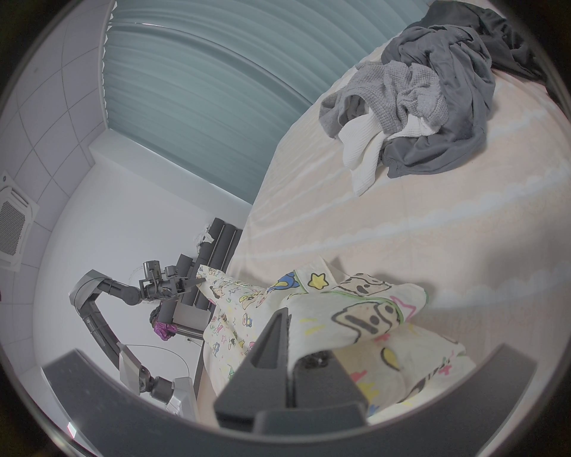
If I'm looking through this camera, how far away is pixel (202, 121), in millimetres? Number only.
1283
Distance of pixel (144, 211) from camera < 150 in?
Yes.
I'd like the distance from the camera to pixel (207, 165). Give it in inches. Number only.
72.1
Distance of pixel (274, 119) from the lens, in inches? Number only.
47.7
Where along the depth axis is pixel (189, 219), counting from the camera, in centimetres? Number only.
192.2
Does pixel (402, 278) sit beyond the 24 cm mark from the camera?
No.
